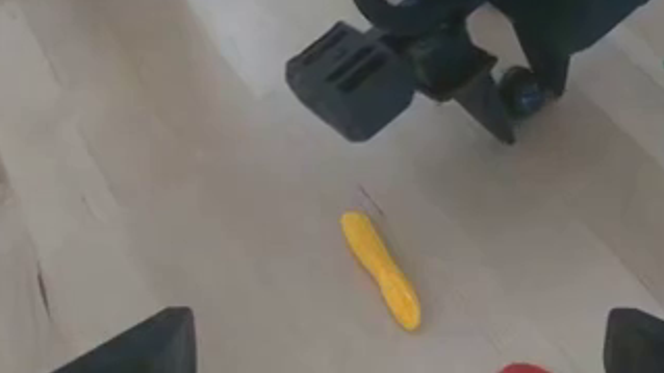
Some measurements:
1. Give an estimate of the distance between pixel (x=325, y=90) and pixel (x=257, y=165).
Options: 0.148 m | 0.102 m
0.102 m
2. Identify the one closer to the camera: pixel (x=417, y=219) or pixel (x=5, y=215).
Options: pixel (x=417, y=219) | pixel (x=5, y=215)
pixel (x=417, y=219)
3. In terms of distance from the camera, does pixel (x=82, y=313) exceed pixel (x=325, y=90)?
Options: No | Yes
Yes
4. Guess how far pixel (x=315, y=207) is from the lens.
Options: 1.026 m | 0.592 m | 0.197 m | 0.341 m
0.341 m
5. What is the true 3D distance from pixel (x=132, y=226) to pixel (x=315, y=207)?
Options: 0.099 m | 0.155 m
0.099 m
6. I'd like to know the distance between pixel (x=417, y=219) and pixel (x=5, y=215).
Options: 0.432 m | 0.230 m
0.230 m
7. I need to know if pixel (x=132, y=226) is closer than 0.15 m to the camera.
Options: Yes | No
No
